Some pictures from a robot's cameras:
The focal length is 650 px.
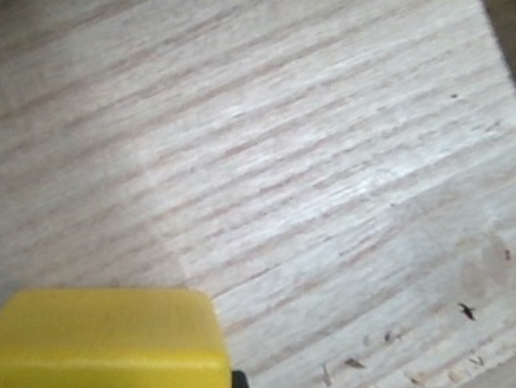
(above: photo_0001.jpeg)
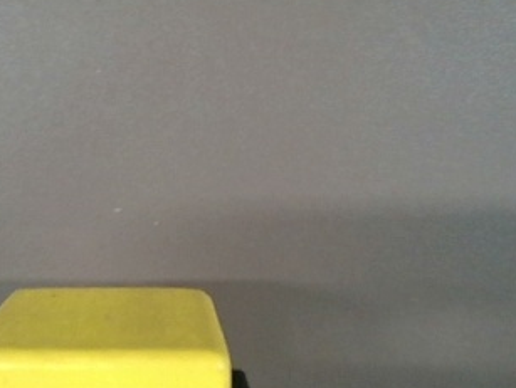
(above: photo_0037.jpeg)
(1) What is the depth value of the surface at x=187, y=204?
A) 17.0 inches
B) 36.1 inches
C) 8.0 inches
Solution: C)
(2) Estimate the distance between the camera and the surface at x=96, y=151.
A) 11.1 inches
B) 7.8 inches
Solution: B)
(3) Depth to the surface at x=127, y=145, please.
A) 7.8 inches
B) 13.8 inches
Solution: A)
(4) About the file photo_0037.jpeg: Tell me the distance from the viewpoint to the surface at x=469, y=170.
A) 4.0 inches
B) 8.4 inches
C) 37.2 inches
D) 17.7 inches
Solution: B)
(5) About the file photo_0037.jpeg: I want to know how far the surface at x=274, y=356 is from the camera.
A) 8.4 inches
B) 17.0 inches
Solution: A)
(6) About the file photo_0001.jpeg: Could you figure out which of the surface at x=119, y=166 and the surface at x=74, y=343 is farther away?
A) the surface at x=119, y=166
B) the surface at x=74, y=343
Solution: A)
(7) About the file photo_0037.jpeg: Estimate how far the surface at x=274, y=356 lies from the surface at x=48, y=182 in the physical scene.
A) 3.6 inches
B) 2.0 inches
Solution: A)
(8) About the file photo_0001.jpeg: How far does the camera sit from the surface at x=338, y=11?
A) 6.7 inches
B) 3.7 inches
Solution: A)
